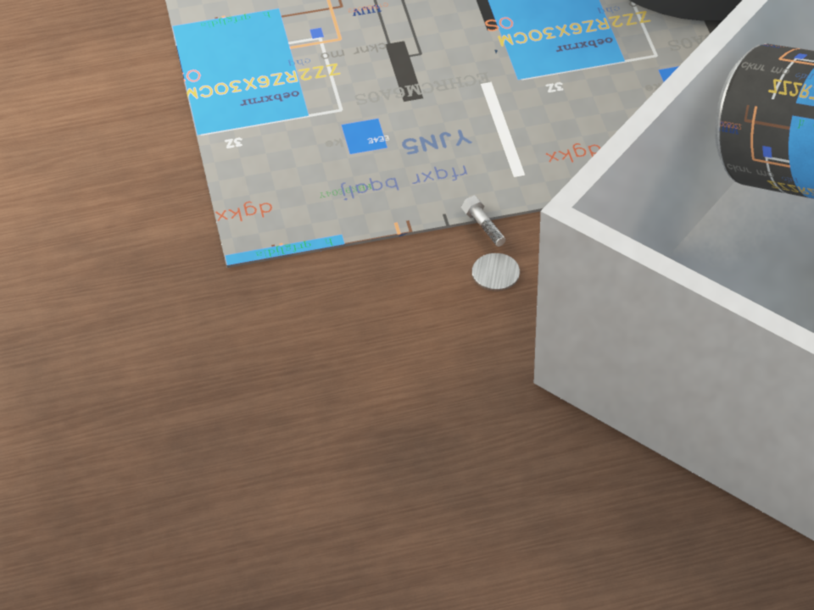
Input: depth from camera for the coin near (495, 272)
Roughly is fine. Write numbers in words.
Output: one hundred seven centimetres
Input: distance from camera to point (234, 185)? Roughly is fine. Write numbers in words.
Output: one hundred eleven centimetres
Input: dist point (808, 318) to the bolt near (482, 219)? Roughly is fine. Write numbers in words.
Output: seventeen centimetres
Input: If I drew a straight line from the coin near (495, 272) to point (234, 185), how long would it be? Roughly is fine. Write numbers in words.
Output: fifteen centimetres
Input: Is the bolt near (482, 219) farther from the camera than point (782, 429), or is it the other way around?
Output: the bolt near (482, 219)
